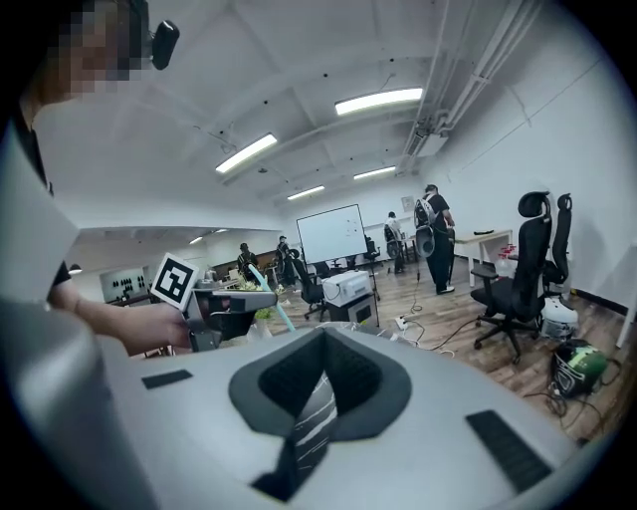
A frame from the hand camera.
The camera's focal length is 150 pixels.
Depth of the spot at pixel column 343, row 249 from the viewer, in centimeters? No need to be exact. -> I'd say 276 cm.
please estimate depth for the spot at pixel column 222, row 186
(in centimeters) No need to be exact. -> The depth is 357 cm.
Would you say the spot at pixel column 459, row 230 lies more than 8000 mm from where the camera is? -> No
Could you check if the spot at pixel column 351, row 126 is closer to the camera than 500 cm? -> Yes
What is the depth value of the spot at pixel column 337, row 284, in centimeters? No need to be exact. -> The camera is 140 cm from the spot at pixel column 337, row 284.
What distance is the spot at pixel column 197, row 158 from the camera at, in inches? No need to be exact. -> Somewhere near 96 in.
